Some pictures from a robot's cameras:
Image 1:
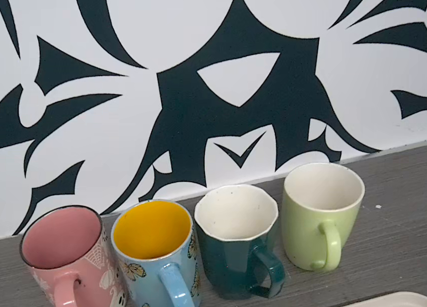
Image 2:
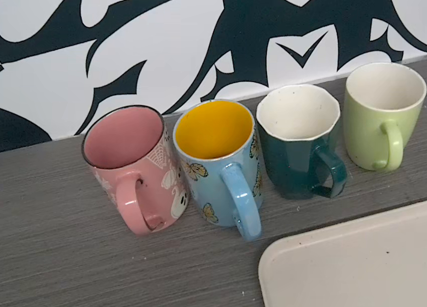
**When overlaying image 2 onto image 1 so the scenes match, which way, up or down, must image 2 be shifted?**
down

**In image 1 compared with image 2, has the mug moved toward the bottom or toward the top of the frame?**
toward the bottom

